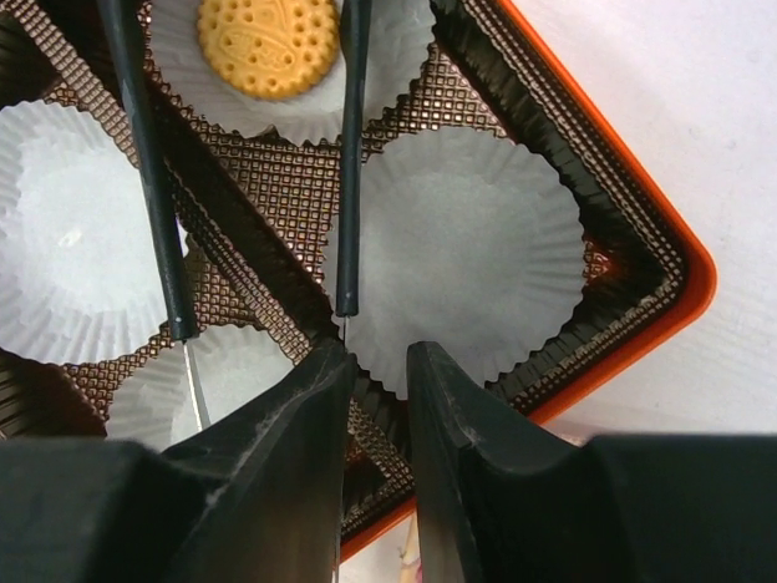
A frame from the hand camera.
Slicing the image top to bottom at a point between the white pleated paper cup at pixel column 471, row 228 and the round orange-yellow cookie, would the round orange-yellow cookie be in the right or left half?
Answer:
left
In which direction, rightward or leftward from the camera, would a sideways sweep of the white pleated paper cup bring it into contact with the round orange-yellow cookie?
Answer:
leftward
